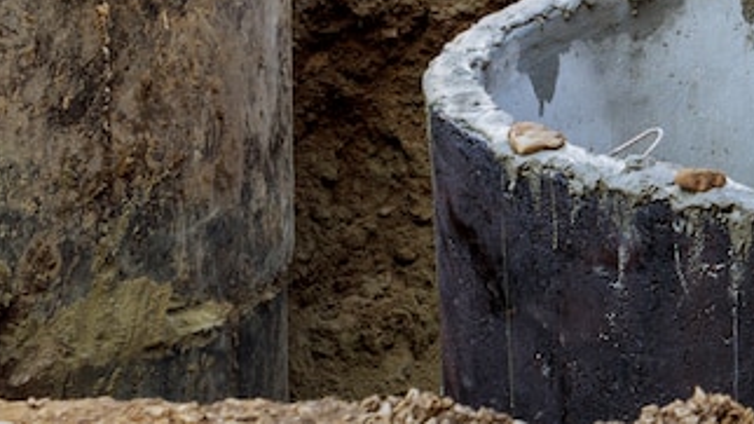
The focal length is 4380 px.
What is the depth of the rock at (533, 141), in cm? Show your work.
Endpoints: (507, 139), (566, 139)
Actual size ≈ 10.8 cm
Apparent size = 566 - 507 = 59 px
Depth = focal length · actual size / apparent size = 4380 · 10.8 / 59 = 801.8 cm
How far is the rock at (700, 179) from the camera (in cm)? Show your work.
Endpoints: (673, 180), (727, 180)
Actual size ≈ 9.5 cm
Apparent size = 727 - 673 = 54 px
Depth = focal length · actual size / apparent size = 4380 · 9.5 / 54 = 770.6 cm
